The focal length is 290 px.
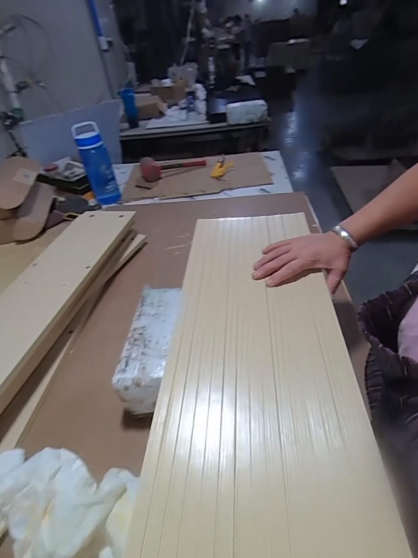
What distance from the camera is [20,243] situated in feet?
3.381

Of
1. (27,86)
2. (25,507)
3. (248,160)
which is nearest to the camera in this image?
(25,507)

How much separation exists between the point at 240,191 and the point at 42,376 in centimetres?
95.6

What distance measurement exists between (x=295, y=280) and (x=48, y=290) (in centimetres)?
50.1

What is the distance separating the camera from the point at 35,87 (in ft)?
5.455

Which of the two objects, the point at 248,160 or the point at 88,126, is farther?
the point at 248,160

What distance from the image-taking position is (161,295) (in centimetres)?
57.0

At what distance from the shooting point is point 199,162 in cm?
152.2

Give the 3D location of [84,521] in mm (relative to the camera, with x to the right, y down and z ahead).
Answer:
(-148, 287, 342)

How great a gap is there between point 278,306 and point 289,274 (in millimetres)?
54

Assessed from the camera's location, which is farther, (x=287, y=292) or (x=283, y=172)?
(x=283, y=172)

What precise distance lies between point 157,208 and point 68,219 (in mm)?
334

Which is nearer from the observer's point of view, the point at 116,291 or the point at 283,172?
the point at 116,291

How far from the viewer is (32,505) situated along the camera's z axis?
359mm

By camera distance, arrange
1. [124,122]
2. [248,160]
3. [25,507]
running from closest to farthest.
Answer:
[25,507] → [248,160] → [124,122]

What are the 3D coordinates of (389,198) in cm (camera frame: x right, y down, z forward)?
(28.6, -12.8, 45.7)

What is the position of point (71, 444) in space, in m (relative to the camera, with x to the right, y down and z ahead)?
(-0.240, 0.290, 0.506)

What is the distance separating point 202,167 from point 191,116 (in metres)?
1.325

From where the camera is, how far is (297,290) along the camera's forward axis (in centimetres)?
46.8

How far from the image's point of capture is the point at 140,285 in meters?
0.765

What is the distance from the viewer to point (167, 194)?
1241 mm

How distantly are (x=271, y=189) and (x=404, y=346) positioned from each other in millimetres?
986

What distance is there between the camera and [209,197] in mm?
1175
